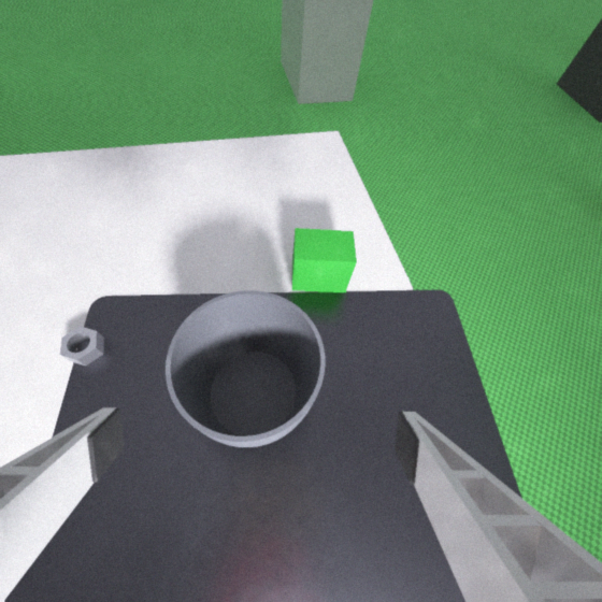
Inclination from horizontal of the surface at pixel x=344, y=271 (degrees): 90
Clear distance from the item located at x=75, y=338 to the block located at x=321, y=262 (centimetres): 17
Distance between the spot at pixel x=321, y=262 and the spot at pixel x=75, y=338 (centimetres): 21
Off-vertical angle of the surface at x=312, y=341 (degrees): 2
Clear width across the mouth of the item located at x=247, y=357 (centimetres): 8
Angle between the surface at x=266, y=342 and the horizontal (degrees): 76
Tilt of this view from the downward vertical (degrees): 30
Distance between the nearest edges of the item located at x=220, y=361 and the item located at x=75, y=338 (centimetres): 9
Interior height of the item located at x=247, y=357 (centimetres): 8
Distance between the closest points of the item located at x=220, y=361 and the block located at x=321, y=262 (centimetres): 6
